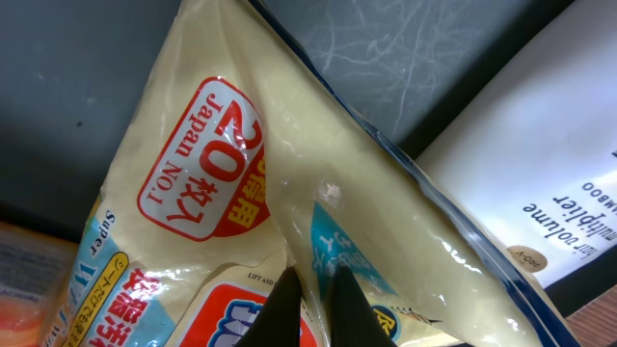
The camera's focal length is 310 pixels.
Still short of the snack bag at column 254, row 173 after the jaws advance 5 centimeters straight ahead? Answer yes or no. no
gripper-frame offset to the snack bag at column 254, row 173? Move 17 millimeters left, 27 millimeters up and 21 millimeters forward.
